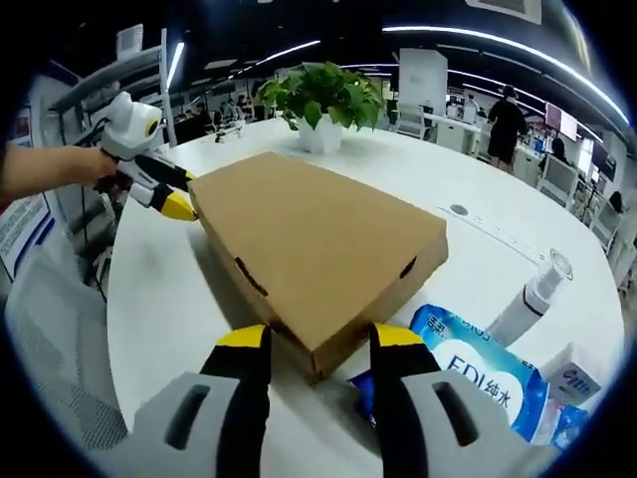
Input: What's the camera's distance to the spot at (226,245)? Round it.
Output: 14 cm from the camera.
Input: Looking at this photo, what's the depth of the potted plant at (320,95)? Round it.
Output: Approximately 48 cm.
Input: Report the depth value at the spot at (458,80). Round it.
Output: It's roughly 351 cm from the lens.
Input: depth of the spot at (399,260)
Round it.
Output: About 12 cm.
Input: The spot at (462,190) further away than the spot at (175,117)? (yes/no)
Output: No.
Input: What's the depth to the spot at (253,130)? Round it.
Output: 115 cm.
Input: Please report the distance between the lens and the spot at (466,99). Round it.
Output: Roughly 359 cm from the viewpoint.
